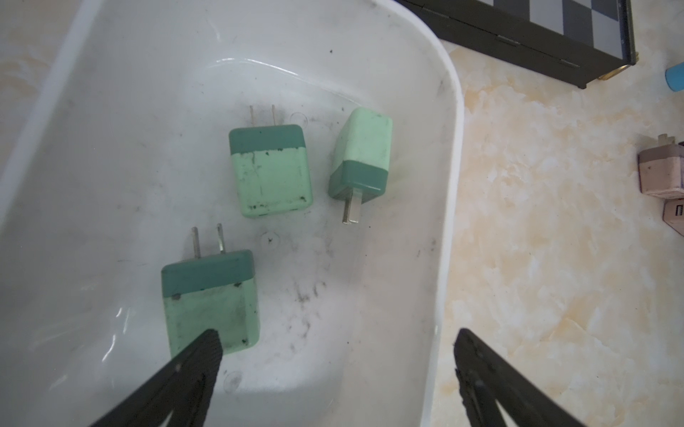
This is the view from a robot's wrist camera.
### How far is the spot at [58, 316] to the white storage box seen at [453, 148]?
(a) 187mm
(b) 394mm
(c) 830mm
(d) 89mm
a

### Work out how far the spot at [273, 227] is from the camera's viewpoint.
(a) 264mm
(b) 88mm
(c) 152mm
c

### How far does the spot at [295, 251] sit from the spot at [602, 384]?
(a) 139mm
(b) 292mm
(c) 612mm
(d) 1281mm
b

